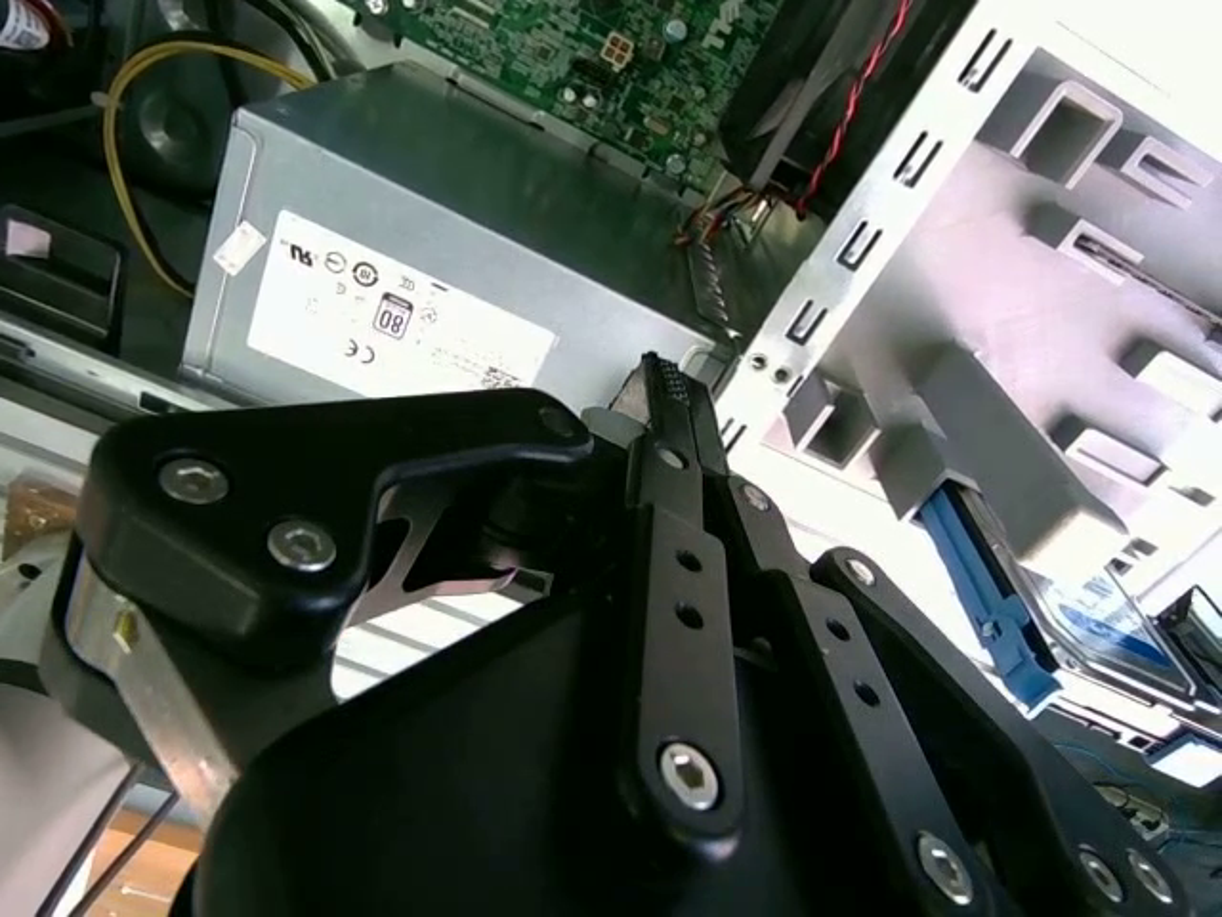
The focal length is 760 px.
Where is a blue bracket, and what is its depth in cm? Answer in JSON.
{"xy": [999, 616], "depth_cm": 29.8}
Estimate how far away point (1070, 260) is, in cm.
34.2
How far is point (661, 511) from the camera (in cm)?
10.2
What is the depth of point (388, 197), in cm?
19.0
